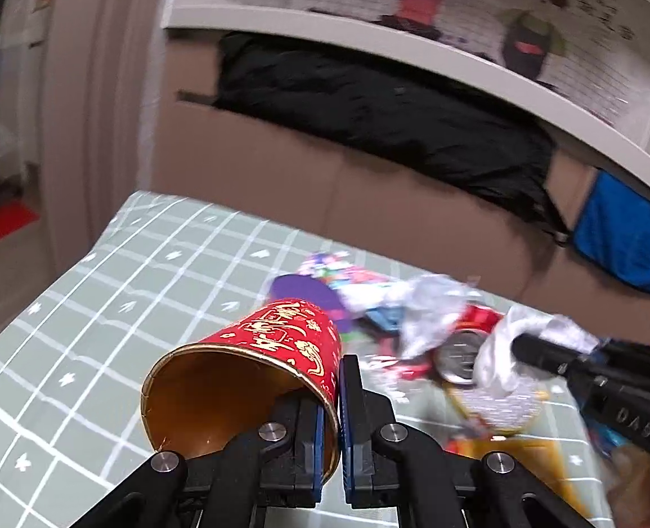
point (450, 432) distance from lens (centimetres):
26.0
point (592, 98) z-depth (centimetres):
80.3
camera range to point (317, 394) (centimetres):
9.0
